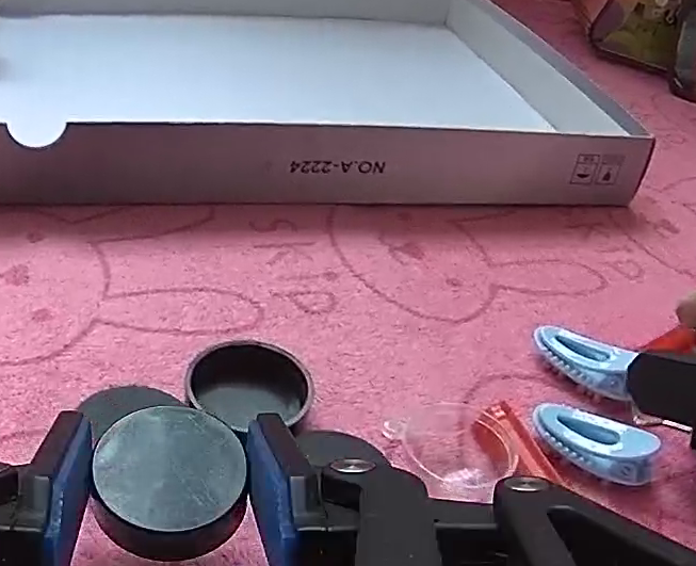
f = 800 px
1. Which one is farther, camera-wise: pixel x=282, y=111 or the black round lid at x=170, y=486?
pixel x=282, y=111
2. Which of these two is further from the camera: the grey cardboard tray at x=287, y=182, the upturned black cap at x=246, y=385?
the grey cardboard tray
3. How far back from the lens is pixel x=535, y=208 (cm)? Roughly is fine. Say it as you would aloud.
thirty-five centimetres
